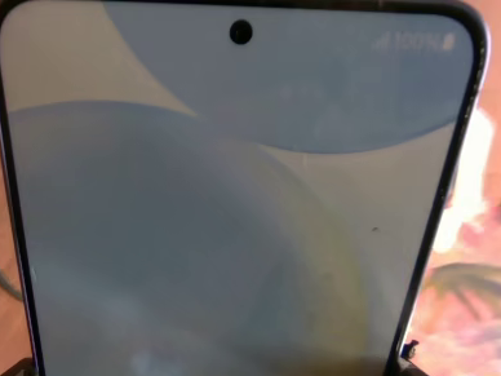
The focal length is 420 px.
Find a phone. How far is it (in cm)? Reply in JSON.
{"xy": [234, 129], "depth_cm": 7.1}
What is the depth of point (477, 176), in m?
0.851
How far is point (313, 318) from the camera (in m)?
0.085
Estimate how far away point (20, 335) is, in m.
0.294
